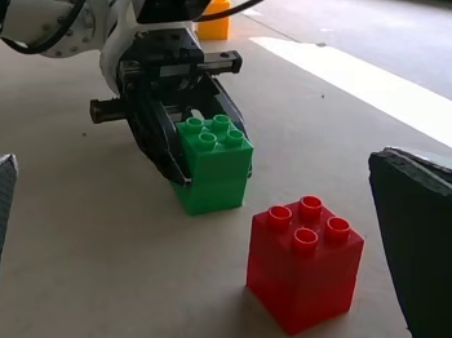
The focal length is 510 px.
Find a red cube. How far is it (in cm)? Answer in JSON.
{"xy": [304, 263], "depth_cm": 18.3}
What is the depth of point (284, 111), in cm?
36.5
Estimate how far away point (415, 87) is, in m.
0.39
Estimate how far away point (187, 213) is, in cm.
26.5
